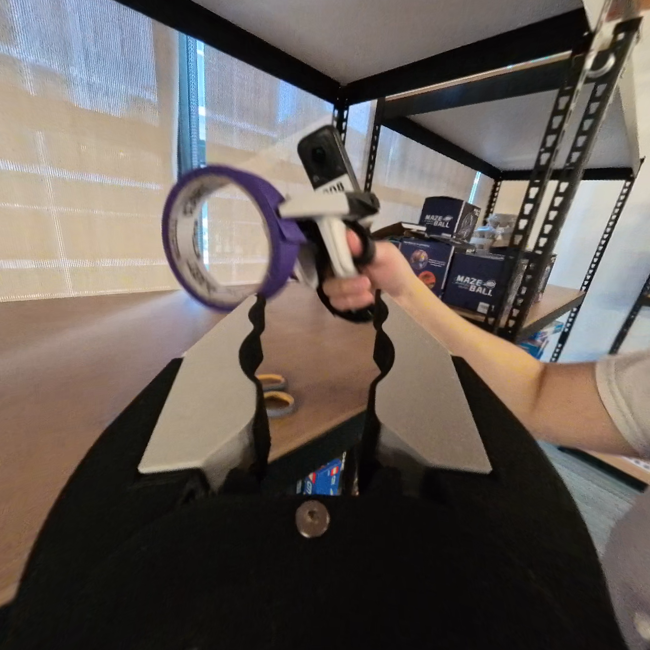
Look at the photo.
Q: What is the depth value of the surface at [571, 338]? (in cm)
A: Looks like 244.1 cm.
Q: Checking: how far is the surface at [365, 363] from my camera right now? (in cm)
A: Approximately 48.7 cm.
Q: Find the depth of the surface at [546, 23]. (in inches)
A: 19.9 in or so.
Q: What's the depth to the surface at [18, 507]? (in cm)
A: It's about 21.1 cm away.
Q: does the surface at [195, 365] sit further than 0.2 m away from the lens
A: No
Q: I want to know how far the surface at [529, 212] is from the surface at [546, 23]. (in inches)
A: Looks like 12.6 in.
